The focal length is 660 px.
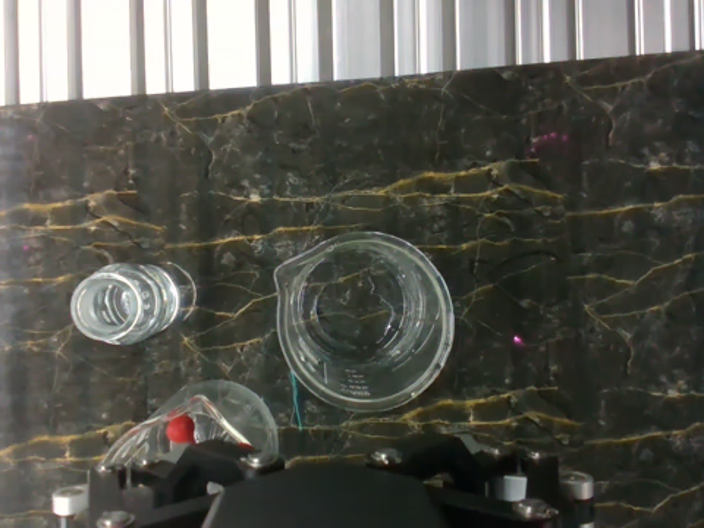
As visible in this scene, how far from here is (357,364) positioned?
0.41 m

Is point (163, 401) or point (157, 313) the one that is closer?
point (157, 313)

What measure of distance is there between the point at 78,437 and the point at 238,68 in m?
0.25

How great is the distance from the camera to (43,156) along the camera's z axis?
16.09 inches

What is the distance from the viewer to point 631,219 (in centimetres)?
42.4

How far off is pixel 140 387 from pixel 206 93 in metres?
0.19

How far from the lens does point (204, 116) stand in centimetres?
41.3

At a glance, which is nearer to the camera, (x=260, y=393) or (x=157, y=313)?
(x=157, y=313)

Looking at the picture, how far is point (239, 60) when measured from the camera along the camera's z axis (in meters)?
0.41

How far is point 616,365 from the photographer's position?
0.42 meters

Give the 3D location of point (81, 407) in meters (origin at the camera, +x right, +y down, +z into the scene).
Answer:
(-0.168, 0.089, 0.411)

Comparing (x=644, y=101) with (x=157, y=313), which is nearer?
(x=157, y=313)

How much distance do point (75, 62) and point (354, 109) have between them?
177 mm

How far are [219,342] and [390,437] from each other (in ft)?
0.41

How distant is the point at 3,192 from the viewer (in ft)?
1.34

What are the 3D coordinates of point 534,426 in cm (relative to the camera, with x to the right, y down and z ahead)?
(11.5, 10.2, 42.3)

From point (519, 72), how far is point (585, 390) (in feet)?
0.67

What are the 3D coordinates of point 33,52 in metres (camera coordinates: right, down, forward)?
(-0.199, -0.132, 0.410)

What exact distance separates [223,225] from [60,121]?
0.12 metres

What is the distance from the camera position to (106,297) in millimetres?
343

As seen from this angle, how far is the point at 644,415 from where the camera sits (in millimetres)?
425
